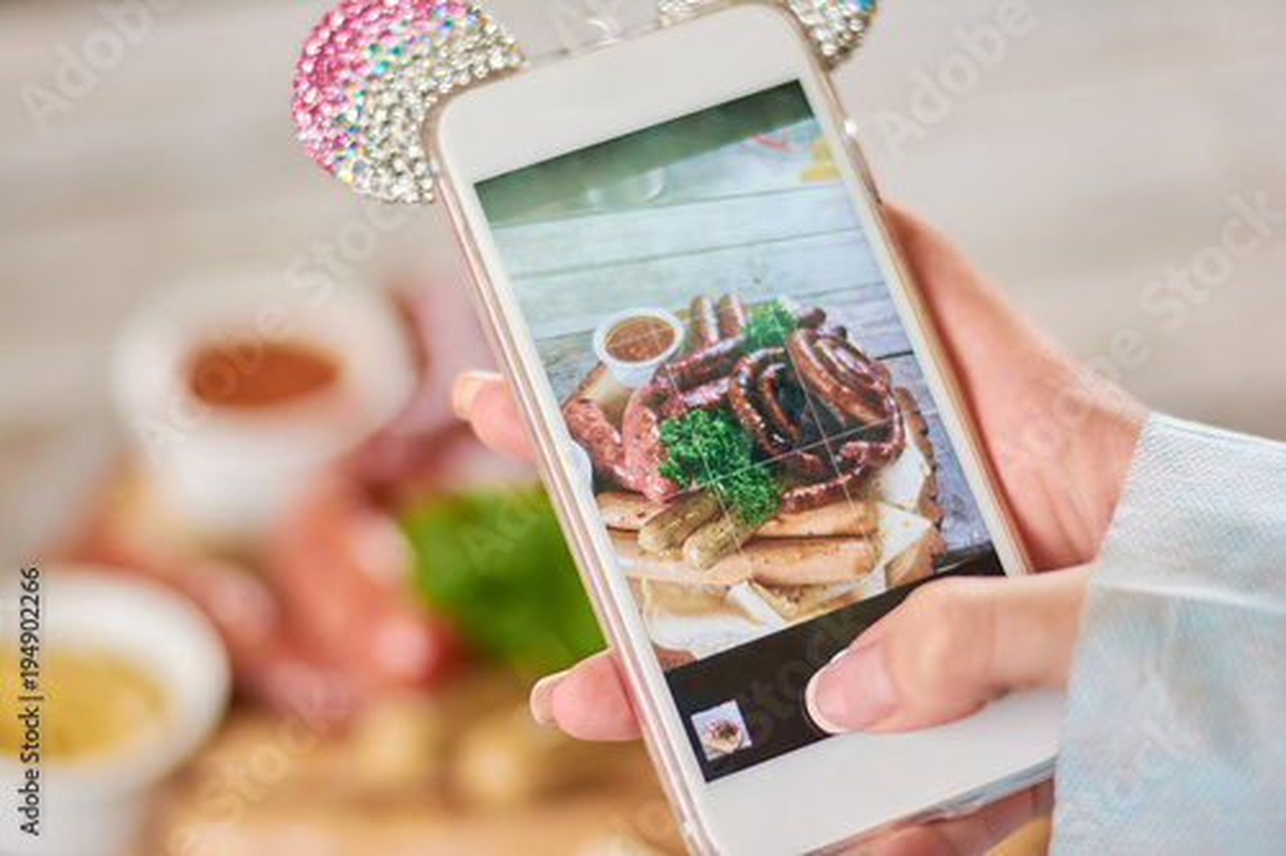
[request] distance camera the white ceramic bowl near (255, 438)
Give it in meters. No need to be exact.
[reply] 0.55 m
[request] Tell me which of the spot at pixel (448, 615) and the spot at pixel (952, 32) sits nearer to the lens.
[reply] the spot at pixel (448, 615)
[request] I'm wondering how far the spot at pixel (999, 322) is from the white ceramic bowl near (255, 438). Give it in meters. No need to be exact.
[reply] 0.22 m
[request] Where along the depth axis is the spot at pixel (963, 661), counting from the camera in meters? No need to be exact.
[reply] 0.38 m
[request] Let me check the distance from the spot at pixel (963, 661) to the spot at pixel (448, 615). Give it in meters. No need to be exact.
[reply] 0.20 m
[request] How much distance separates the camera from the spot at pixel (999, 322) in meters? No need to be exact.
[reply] 0.43 m
